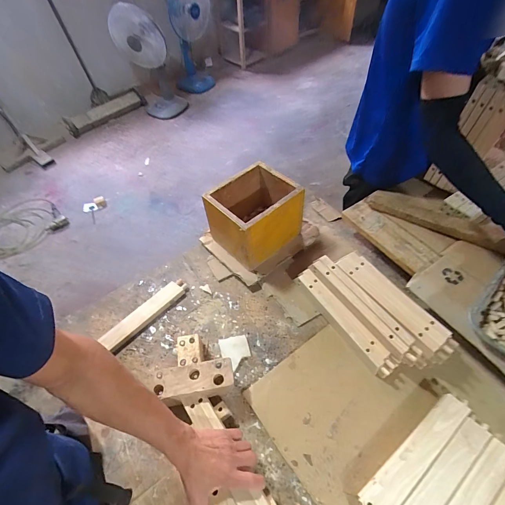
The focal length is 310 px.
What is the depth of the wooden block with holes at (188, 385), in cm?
62.3
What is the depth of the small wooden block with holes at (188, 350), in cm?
67.7
